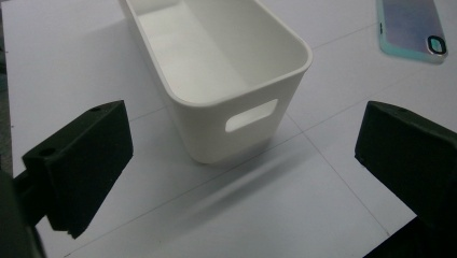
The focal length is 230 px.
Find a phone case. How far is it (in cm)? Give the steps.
Position in the image: (413, 26)
Endpoints: (378, 32), (442, 32)
Apparent size = 442 - 378 = 64 px
Physical size: about 8.2 cm
Depth = focal length * physical size / apparent size = 230 * 8.2 / 64 = 29.5 cm
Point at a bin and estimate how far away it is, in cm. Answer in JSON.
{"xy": [216, 81], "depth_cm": 26.4}
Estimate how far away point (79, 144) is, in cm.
6.3
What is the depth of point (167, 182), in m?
0.201
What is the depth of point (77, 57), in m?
0.282
